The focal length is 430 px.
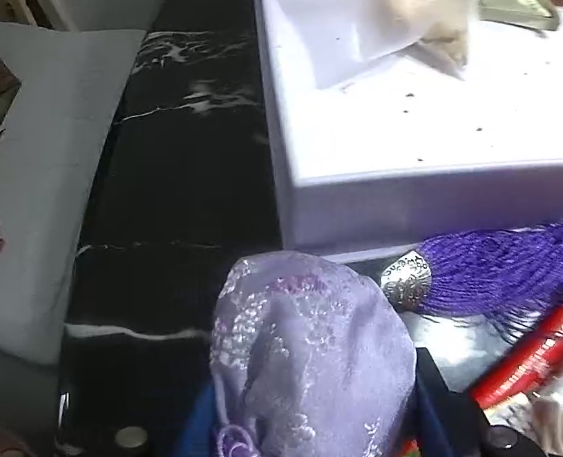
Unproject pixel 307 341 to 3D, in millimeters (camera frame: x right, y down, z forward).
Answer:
(6, 25, 93)

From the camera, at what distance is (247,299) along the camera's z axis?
0.336ft

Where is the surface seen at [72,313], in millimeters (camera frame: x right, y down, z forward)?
(-76, 30, 138)

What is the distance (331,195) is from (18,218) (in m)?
0.508

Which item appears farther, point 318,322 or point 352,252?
point 352,252

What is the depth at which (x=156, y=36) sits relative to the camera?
7.09 inches

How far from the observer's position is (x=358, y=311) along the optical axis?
102mm

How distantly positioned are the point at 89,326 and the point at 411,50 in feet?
0.555

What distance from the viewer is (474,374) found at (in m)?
0.124

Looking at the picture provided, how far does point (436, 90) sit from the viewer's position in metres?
0.159

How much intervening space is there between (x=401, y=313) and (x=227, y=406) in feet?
0.217

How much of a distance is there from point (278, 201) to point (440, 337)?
0.226ft

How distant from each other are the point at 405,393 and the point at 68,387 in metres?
0.112

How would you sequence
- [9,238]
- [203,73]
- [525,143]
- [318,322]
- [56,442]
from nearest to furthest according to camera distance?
[318,322], [56,442], [525,143], [203,73], [9,238]

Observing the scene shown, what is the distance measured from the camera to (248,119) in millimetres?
160

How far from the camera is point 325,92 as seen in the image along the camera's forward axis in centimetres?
15.8

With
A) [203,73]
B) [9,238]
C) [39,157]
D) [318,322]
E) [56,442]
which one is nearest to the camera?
[318,322]

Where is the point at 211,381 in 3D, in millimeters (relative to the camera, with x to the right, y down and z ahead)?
(-17, 36, 95)

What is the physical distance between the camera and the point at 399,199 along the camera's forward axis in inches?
3.86

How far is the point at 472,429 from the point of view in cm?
7.6

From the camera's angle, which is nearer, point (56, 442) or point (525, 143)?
point (56, 442)

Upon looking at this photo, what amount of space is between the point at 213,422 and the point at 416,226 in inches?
3.04
